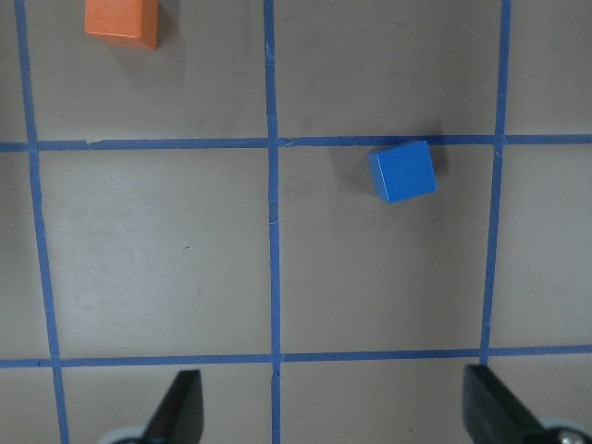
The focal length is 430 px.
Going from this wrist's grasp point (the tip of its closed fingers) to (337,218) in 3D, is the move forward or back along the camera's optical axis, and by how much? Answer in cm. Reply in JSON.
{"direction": "forward", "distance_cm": 30.2}

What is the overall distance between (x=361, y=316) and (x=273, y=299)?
100mm

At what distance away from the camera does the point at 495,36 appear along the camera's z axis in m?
0.436

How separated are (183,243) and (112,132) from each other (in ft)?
0.443

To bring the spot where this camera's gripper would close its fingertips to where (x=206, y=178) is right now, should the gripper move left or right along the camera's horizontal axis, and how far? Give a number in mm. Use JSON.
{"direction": "left", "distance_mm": 107}

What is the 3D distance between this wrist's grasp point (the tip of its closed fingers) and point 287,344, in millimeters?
336

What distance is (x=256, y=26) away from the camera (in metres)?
0.427

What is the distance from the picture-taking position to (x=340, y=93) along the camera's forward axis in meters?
0.441

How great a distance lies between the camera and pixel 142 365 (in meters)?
0.485

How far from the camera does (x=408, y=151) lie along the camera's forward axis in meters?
0.403

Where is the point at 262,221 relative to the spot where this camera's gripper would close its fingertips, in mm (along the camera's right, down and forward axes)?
(-50, -58, 301)

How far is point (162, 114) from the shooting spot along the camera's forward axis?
0.439 m

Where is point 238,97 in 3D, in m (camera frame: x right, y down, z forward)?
(-0.061, -0.127, 0.438)

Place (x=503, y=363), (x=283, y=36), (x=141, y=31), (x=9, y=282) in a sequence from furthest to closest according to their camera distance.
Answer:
(x=503, y=363), (x=9, y=282), (x=283, y=36), (x=141, y=31)

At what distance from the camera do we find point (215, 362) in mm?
486

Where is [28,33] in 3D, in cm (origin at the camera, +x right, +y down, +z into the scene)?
(-26.7, -18.6, 42.2)

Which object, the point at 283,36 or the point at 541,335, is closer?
the point at 283,36

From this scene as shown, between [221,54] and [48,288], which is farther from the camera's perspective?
[48,288]

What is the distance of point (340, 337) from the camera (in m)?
0.485

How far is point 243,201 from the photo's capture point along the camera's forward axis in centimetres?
45.7

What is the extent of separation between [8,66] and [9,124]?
5.7cm

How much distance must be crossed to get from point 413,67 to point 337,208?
163 mm

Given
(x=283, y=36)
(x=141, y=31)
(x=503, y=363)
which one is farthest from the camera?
(x=503, y=363)

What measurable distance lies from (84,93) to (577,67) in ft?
1.661

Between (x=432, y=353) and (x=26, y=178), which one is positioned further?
(x=432, y=353)

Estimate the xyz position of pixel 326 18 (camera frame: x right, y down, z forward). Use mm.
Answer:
(28, -202, 428)

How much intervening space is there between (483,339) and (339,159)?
0.864 ft
